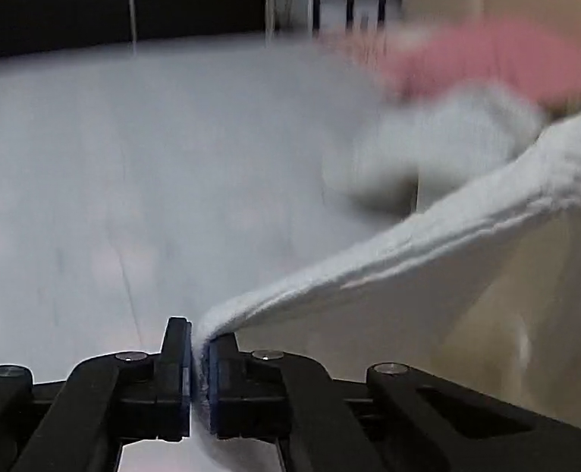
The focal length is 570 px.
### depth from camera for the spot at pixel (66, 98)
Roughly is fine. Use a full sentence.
Seen from the camera, the spot at pixel (66, 98) lies at a depth of 118 cm.

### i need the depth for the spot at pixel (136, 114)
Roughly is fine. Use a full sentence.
The scene depth at the spot at pixel (136, 114) is 108 cm.

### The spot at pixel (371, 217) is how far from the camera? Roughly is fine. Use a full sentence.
The range from the camera to the spot at pixel (371, 217) is 73 cm.

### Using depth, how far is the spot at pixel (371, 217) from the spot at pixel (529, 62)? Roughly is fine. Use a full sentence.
The spot at pixel (529, 62) lies at a distance from the spot at pixel (371, 217) of about 54 cm.

